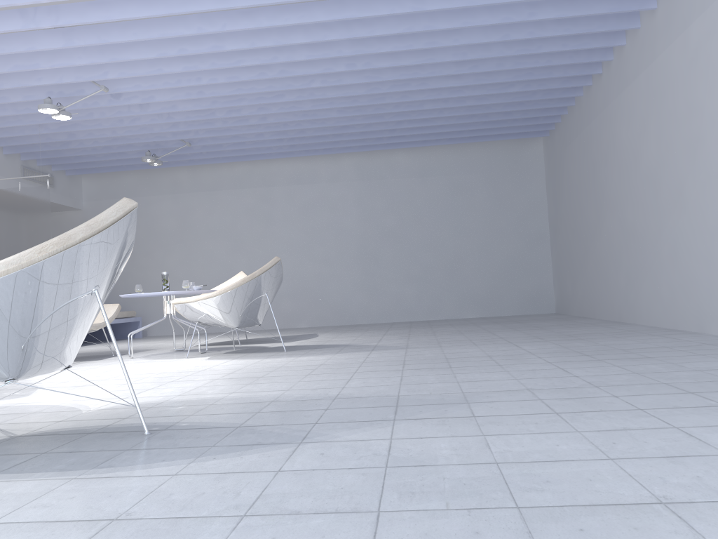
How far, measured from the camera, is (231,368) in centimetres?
389

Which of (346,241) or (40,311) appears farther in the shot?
(346,241)

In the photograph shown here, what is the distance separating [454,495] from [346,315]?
26.2 ft

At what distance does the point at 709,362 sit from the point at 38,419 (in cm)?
286

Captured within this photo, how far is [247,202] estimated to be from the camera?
30.8 ft

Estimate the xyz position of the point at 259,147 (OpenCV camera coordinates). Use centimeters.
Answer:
(-137, -168, 857)

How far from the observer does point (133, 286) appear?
9.49 meters

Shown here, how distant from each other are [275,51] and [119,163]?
4.32 m

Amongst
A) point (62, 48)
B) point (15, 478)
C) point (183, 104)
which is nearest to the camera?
point (15, 478)

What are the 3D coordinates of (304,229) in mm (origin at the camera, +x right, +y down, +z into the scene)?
(-811, -591, 9282)

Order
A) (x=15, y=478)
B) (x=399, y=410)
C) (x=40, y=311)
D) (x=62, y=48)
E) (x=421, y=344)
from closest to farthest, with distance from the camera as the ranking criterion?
1. (x=15, y=478)
2. (x=40, y=311)
3. (x=399, y=410)
4. (x=421, y=344)
5. (x=62, y=48)

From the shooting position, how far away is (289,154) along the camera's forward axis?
8.89 meters

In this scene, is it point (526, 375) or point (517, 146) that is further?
point (517, 146)

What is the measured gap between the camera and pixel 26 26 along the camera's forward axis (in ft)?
14.6

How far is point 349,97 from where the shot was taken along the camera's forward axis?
6.71 m

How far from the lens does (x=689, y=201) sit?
440 cm

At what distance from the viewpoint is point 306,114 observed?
23.3ft

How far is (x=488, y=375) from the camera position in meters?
2.84

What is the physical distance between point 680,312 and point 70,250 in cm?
436

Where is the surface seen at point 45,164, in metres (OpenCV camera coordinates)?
(-4.27, -1.43, 8.48)

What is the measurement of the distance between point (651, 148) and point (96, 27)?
176 inches

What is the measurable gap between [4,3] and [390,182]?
230 inches

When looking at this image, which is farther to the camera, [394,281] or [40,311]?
[394,281]
